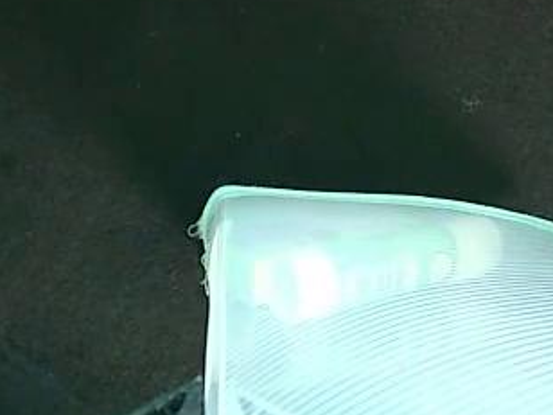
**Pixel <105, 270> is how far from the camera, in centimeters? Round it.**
roughly 21 centimeters

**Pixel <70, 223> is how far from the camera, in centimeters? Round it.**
roughly 20 centimeters

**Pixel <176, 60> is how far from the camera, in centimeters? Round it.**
roughly 20 centimeters

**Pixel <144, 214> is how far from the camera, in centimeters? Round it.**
roughly 20 centimeters

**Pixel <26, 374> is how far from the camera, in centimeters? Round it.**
roughly 21 centimeters

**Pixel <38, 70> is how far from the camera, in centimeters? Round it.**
roughly 20 centimeters

